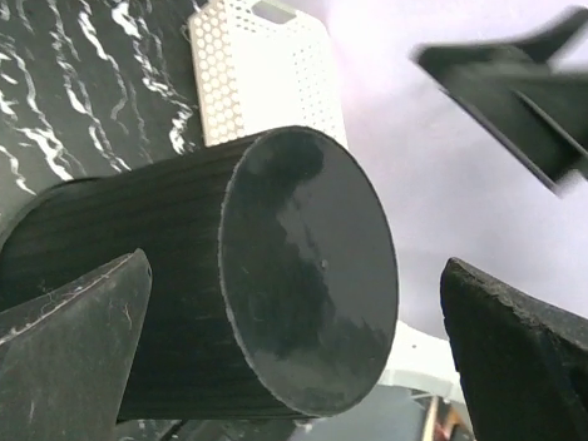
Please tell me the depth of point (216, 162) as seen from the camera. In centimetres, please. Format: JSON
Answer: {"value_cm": 28.9}
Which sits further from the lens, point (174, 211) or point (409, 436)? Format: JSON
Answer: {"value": "point (409, 436)"}
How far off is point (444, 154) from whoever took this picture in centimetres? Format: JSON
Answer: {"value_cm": 73.3}
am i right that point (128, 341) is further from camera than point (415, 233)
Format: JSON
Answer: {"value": false}
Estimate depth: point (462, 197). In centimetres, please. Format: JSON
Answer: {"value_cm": 74.9}
